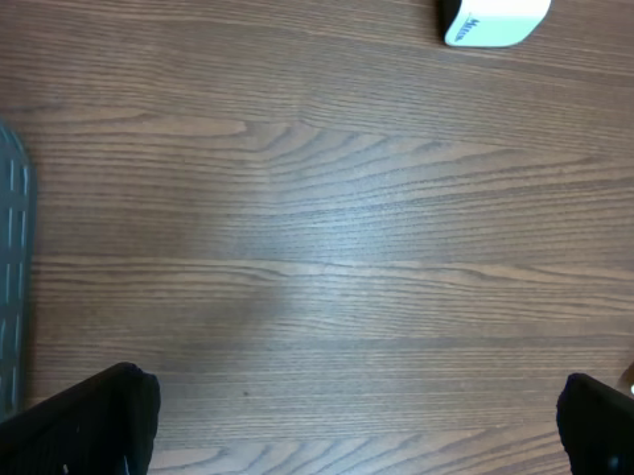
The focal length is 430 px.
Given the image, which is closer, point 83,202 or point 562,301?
point 83,202

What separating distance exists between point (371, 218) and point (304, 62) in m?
0.157

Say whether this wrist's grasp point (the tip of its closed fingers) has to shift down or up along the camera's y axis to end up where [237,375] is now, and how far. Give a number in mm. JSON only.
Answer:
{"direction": "down", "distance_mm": 87}

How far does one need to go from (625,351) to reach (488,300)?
7.02 inches

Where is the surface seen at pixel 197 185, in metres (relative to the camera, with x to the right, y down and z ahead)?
(-0.102, -0.045, 0.382)

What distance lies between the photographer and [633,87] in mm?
448

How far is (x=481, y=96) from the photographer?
42.1 cm

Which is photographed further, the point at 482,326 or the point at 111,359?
the point at 482,326

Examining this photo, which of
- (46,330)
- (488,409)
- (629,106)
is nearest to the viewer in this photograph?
(46,330)

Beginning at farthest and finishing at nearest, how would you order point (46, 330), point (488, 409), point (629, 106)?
1. point (629, 106)
2. point (488, 409)
3. point (46, 330)

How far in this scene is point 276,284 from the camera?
0.388 meters

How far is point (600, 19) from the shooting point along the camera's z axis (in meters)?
0.444

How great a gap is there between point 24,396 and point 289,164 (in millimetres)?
281

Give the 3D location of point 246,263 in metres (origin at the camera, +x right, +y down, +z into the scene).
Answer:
(-0.061, 0.023, 0.385)

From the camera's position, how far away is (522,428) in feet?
1.371

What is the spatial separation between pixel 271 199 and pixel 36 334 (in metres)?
0.216

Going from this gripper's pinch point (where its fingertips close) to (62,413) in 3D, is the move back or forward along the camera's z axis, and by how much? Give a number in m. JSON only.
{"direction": "back", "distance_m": 0.020}

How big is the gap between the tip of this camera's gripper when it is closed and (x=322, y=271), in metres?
0.299

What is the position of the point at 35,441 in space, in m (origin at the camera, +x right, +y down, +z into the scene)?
(-0.042, 0.031, 0.068)

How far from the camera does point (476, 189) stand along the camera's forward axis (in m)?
0.418

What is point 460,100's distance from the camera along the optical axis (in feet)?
1.370

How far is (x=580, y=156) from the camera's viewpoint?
1.429 feet

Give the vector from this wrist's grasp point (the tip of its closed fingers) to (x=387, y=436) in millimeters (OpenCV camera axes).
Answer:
(59, 154, 304)

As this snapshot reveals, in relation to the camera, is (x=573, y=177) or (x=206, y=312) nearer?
(x=206, y=312)

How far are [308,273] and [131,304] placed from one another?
0.150 meters

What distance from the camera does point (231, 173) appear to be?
0.386 m

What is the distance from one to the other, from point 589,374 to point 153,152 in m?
0.484
